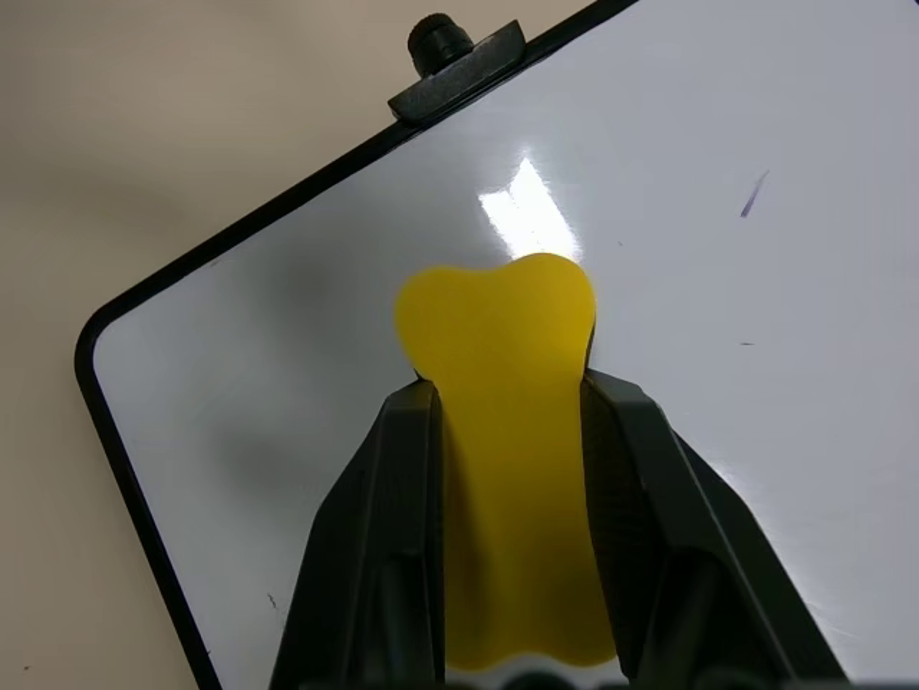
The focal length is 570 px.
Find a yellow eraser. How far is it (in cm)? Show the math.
Pixel: (497, 331)
Opposite edges: (493, 269), (514, 657)
Span in the image = √((514 − 493)² + (657 − 269)²) = 389 px
Physical span ≈ 6.4 cm
Distance from the camera = focal length × physical span / span in the image = 570 × 6.4 / 389 = 9.4 cm
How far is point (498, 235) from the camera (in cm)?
11.7
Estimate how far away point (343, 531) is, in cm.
6.6
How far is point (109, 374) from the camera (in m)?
0.13
